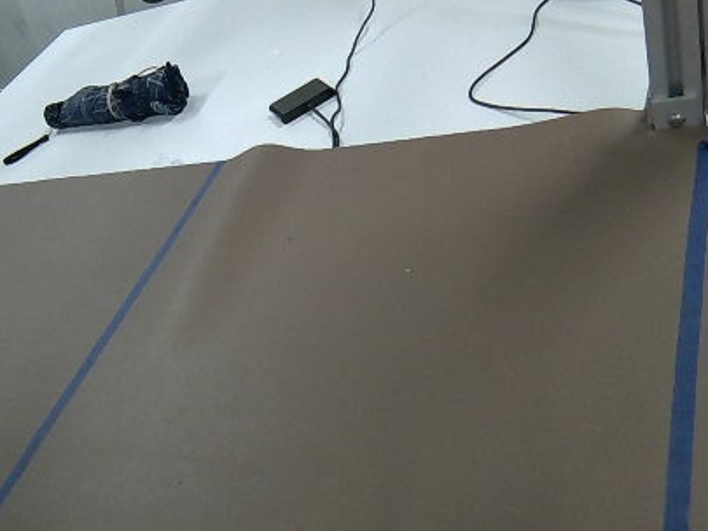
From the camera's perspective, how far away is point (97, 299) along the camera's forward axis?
642mm

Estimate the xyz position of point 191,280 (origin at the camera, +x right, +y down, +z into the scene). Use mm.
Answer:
(-126, 11, 619)

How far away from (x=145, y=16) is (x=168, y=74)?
17.81 inches

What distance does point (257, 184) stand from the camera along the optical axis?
692 millimetres

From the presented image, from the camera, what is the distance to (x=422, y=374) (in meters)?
0.470

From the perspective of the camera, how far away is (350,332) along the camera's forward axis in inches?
20.30

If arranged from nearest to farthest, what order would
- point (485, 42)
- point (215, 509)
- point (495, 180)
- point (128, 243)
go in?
1. point (215, 509)
2. point (495, 180)
3. point (128, 243)
4. point (485, 42)

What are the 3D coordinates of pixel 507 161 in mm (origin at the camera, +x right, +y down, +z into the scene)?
(109, -74, 598)

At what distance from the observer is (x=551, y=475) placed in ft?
1.298

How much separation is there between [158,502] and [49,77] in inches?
46.06

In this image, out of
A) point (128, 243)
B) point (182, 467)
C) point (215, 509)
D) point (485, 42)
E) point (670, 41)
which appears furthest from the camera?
point (485, 42)

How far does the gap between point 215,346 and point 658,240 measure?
0.941 feet

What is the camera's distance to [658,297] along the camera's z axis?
18.06 inches

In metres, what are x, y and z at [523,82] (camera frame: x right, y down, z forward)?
(0.176, -0.190, 0.878)

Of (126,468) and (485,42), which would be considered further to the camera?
(485,42)

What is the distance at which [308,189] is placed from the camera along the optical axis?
2.163 ft

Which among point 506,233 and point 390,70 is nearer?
point 506,233

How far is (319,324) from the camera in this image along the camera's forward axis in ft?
1.748

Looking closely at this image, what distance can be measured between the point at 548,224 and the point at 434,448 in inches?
7.06

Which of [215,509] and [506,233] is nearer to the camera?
[215,509]

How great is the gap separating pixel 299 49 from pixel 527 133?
60.1 centimetres

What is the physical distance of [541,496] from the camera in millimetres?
388

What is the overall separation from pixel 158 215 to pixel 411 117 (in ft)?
1.072
